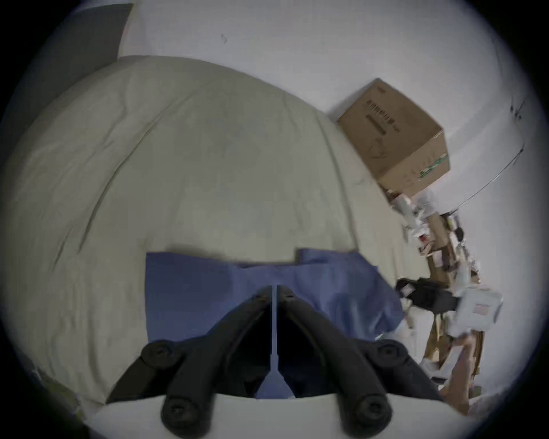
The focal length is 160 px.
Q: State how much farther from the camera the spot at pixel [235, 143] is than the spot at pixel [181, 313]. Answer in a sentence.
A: The depth gap between the spot at pixel [181, 313] and the farther spot at pixel [235, 143] is 17.4 cm.
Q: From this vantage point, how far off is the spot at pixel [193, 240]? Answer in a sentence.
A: Measured from the camera, the spot at pixel [193, 240] is 18.3 cm away.
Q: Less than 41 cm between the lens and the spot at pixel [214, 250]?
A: yes
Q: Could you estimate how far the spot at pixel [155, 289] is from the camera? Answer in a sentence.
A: As far as I can tell, the spot at pixel [155, 289] is 13.3 cm from the camera.
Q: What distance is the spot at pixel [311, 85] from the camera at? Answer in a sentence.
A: The depth of the spot at pixel [311, 85] is 74.9 cm.
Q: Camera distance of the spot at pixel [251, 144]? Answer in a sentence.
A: The depth of the spot at pixel [251, 144] is 33.1 cm.
